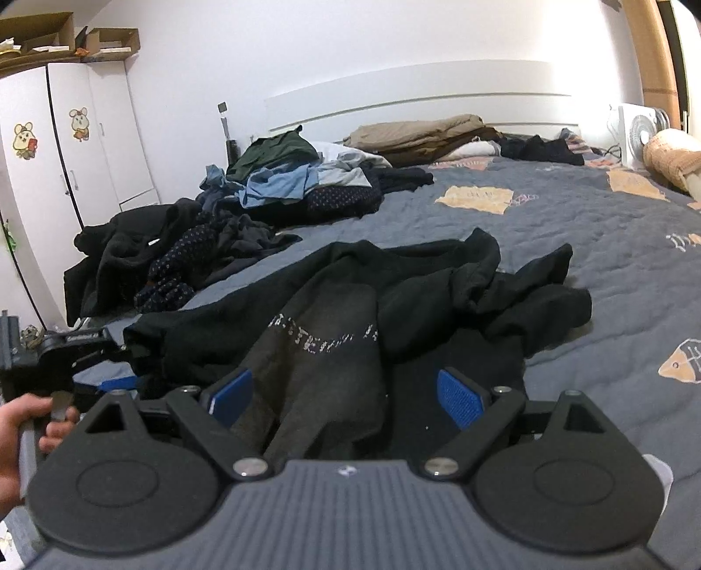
The spot at (387, 389) and the spot at (162, 104): which of them is farther from the lens?
=> the spot at (162, 104)
If I'm looking through this camera, how far away is the spot at (496, 122)?
=> 1.39 meters
is the camera less than 0.93 meters away from the spot at (137, 113)
=> no
closest to cam between the spot at (345, 71) and the spot at (138, 156)?
=> the spot at (345, 71)
Give me the range from the camera to the spot at (416, 111).
=> 1.48 meters
